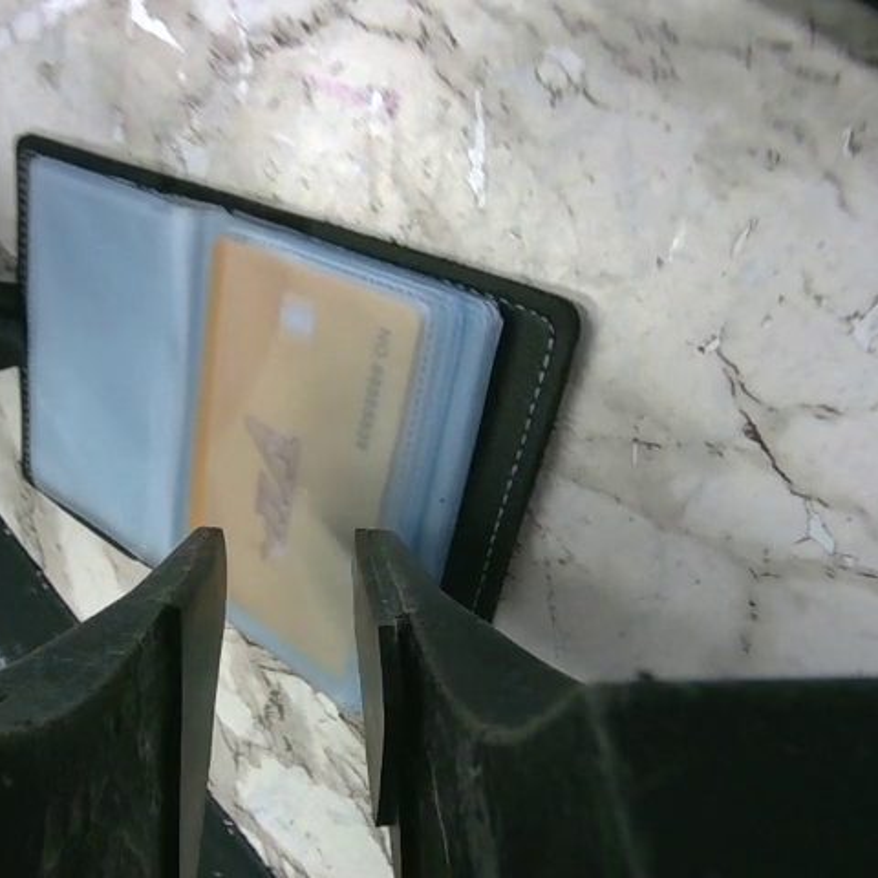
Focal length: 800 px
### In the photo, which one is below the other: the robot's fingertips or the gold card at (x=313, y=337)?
the robot's fingertips

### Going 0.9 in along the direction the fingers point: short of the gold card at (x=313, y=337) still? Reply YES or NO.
YES

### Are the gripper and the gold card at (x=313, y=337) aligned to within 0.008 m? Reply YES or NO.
NO

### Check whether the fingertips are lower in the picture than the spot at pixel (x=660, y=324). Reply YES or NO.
YES

